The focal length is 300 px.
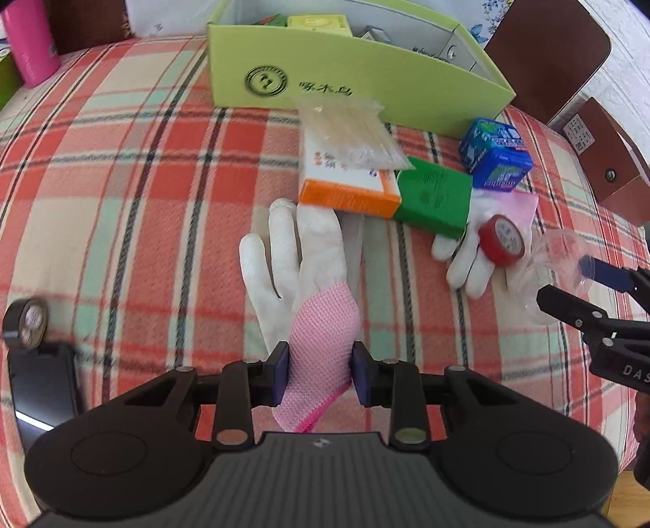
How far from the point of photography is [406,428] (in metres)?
0.062

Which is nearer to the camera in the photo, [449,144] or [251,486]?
[251,486]

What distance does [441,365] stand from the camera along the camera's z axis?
20.3cm

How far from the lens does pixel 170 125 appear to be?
21.9 centimetres

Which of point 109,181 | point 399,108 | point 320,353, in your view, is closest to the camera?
point 320,353

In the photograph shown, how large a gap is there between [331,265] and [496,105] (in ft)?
0.795

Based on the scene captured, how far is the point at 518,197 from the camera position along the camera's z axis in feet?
0.917

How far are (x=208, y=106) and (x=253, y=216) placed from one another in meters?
0.124

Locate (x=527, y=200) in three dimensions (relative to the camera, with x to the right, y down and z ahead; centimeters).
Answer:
(22.3, -7.2, 27.4)

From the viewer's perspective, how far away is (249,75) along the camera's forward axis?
0.671 feet

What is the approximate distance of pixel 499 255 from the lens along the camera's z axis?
0.234 metres

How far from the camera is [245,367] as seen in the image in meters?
0.093

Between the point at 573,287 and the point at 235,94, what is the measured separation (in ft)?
1.007

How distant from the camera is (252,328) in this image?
18.4 cm

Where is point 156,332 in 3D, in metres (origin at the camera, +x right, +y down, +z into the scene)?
(-0.107, 0.043, 0.168)

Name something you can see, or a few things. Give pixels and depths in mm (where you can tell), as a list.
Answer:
- green box (435, 197): 219 mm
- white glove (300, 264)
- plaid table (121, 195): 190 mm
- orange box (349, 191): 184 mm
- red tape roll (502, 240): 233 mm

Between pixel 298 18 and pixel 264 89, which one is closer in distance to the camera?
pixel 264 89

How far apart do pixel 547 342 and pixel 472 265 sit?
12.9 cm
